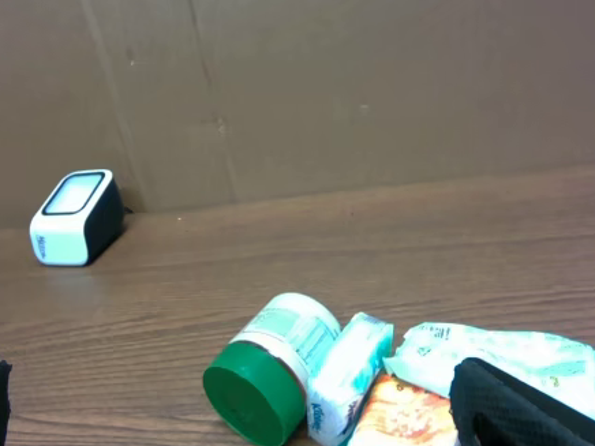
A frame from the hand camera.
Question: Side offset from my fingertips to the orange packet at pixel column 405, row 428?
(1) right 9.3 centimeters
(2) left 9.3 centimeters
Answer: 1

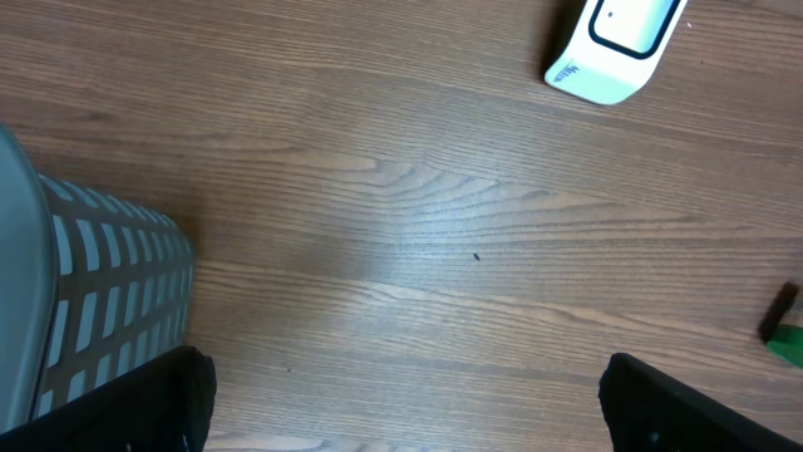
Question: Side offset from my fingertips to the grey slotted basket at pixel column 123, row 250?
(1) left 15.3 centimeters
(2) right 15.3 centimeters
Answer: 1

